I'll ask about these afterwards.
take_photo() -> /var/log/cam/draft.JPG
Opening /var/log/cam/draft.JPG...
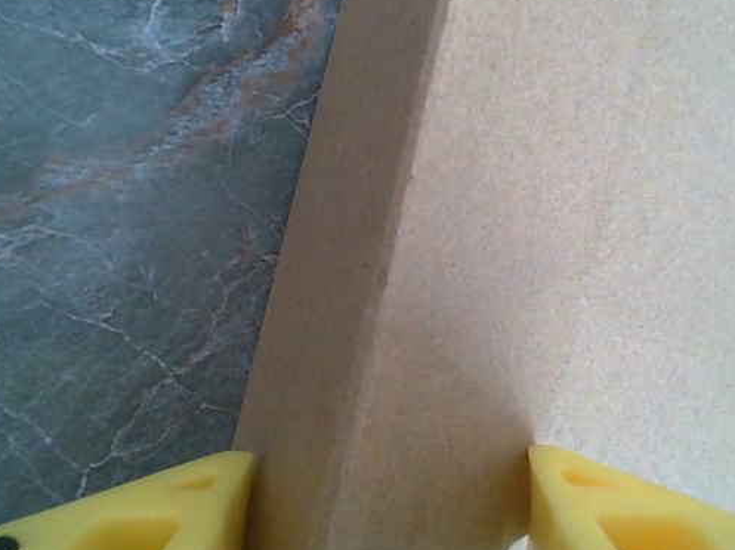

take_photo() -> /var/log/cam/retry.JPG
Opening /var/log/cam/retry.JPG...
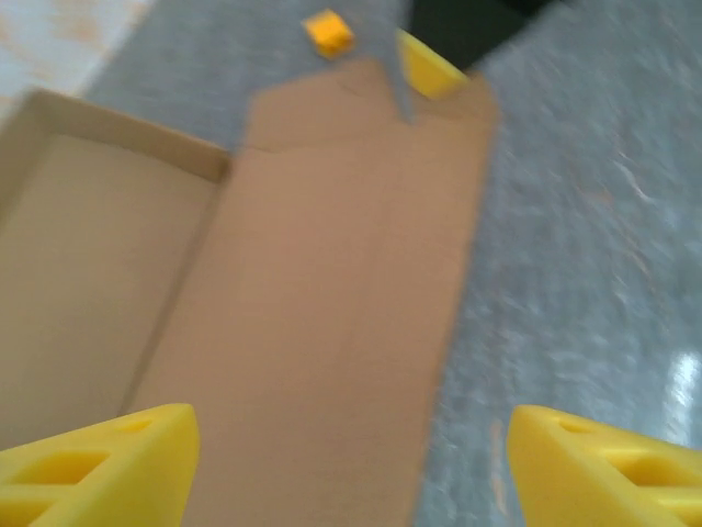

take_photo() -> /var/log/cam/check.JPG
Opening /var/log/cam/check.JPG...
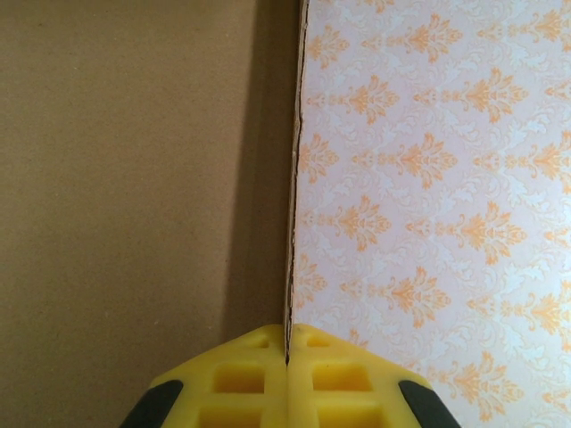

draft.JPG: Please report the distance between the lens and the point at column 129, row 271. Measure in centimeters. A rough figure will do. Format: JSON {"estimate_cm": 10}
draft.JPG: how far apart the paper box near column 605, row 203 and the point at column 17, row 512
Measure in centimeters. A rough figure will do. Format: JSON {"estimate_cm": 11}
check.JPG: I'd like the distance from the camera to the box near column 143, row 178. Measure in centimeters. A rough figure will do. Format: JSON {"estimate_cm": 16}
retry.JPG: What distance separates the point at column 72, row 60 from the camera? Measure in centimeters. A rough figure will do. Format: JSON {"estimate_cm": 49}
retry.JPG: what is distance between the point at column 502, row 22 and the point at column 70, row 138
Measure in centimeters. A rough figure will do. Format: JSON {"estimate_cm": 35}
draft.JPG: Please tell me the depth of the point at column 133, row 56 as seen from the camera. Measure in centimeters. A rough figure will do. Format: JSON {"estimate_cm": 9}
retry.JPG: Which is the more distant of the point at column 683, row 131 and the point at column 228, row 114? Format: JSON {"estimate": "point at column 228, row 114"}
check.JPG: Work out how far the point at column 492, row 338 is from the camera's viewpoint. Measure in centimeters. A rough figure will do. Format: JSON {"estimate_cm": 32}
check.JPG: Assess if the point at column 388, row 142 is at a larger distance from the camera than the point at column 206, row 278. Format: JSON {"estimate": true}
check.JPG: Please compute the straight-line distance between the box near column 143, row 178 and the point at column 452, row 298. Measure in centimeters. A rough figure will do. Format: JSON {"estimate_cm": 31}
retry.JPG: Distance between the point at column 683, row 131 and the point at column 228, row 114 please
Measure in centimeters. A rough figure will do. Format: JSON {"estimate_cm": 39}
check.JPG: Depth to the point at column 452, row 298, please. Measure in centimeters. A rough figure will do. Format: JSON {"estimate_cm": 34}
